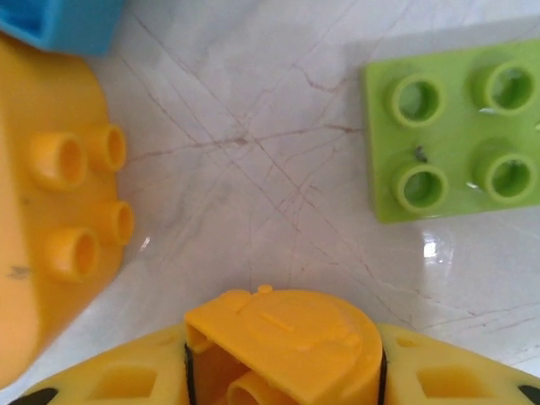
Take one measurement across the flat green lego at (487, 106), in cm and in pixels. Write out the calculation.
True size ≈ 3.1 cm
Edges: (480, 47), (500, 210)
Size in the image = √((500 - 480)² + (210 - 47)²) = 164 px
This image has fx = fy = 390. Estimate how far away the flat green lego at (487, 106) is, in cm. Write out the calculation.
Distance = focal length × true size / size in the image = 390 × 3.1 / 164 = 7.4 cm
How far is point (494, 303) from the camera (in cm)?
9.3
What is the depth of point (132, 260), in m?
0.092
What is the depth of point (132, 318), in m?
0.096
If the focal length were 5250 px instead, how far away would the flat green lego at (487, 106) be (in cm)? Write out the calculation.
Distance = focal length × true size / size in the image = 5250 × 3.1 / 164 = 99.2 cm
